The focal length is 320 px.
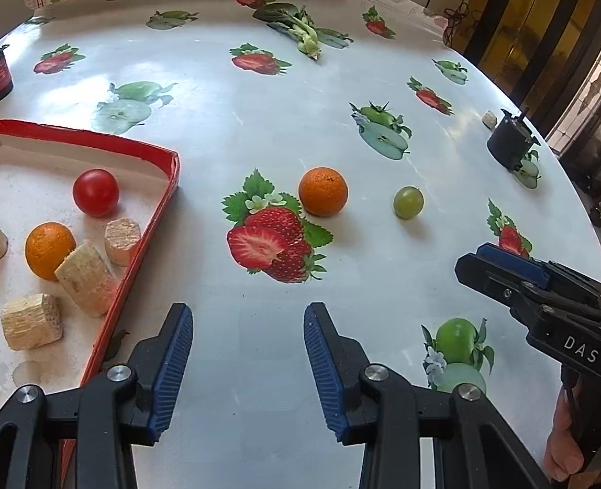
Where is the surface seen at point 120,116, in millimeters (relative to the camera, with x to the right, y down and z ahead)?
(-163, -119, 248)

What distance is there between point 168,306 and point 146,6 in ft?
1.743

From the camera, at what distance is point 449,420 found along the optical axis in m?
0.070

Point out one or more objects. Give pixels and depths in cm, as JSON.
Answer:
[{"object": "leafy green vegetable", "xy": [298, 26], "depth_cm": 41.1}, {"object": "green grape-like fruit", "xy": [409, 202], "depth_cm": 25.5}, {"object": "red-rimmed tray", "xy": [159, 152], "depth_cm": 19.9}]

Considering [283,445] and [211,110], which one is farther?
[211,110]

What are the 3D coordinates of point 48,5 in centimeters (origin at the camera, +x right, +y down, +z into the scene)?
(-39.1, -39.3, 29.1)

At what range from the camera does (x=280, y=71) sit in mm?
351

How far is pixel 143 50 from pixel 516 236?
50.3cm

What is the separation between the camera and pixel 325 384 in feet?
0.286

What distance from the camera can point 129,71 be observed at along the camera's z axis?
0.942 ft

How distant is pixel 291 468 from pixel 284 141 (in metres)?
0.252

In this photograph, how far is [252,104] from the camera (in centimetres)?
29.9

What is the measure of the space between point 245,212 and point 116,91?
20.1 centimetres

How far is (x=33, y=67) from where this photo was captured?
0.262 m

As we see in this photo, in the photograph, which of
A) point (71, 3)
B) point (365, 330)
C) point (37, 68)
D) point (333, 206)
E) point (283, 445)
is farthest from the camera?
point (71, 3)

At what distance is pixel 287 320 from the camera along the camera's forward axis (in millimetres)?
193

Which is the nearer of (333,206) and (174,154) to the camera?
(174,154)

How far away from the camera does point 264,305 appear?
0.194 meters
